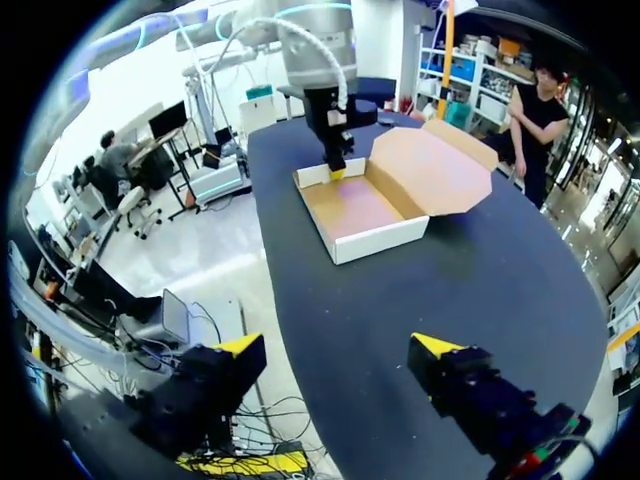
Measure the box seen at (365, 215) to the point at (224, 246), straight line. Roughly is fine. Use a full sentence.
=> From the box seen at (365, 215) to the point at (224, 246) it is 1276 mm.
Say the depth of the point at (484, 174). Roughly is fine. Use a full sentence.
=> Seen from the camera, the point at (484, 174) lies at a depth of 250 mm.
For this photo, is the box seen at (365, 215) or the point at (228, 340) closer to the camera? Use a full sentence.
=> Between the box seen at (365, 215) and the point at (228, 340), the one that comes first in depth is the box seen at (365, 215).
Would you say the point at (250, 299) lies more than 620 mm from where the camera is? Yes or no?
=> yes
